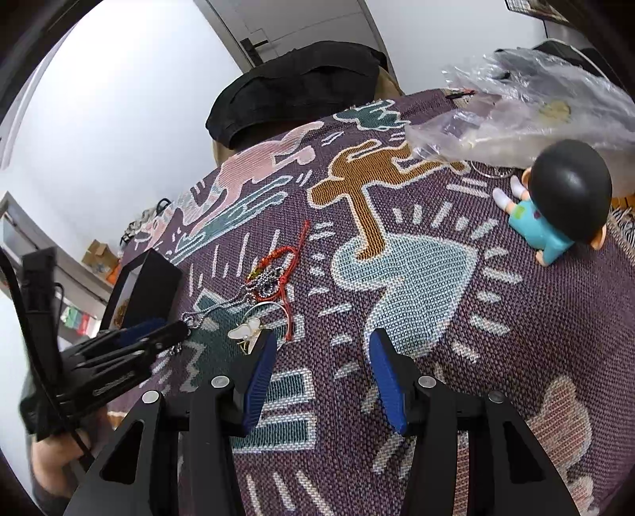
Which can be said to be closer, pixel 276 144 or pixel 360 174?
pixel 360 174

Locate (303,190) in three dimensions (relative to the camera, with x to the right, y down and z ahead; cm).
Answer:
(-2.1, -9.6, 27.3)

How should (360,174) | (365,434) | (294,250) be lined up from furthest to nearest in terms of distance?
(360,174), (294,250), (365,434)

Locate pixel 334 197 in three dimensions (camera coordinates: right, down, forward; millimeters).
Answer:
(14, -79, 249)

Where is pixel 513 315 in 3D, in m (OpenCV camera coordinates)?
(0.120, 0.027, 0.116)

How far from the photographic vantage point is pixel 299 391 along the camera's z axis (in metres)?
0.151

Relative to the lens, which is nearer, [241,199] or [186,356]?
[186,356]

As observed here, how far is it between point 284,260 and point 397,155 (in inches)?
6.83

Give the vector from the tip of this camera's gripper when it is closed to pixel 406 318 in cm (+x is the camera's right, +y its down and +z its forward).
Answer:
(5.5, -0.7, 2.1)

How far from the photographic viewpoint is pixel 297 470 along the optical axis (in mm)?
118

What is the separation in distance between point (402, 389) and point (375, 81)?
608 mm

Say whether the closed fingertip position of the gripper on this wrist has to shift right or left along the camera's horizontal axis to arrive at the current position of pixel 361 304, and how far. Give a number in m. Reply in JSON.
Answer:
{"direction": "right", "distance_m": 0.028}

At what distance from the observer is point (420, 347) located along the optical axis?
0.448 ft

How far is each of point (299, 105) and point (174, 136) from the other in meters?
1.349

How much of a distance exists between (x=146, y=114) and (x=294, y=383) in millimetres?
1875

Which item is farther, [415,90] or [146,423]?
[415,90]

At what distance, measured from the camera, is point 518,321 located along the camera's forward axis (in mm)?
112

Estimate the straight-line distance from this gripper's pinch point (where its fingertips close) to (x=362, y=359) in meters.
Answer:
0.037

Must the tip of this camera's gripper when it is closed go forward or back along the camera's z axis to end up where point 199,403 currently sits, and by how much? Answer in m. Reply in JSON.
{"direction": "back", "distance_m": 0.066}

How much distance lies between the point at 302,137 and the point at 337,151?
95 millimetres

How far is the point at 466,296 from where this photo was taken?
139 mm

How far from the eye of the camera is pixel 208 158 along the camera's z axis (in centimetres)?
148.8

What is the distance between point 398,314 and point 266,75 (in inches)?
25.23

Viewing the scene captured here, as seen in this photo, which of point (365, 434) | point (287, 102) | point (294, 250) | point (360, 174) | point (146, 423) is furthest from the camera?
point (287, 102)

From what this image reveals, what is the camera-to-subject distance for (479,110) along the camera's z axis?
0.588 feet

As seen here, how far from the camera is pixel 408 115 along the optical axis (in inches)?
11.57

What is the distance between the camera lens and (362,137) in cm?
30.4
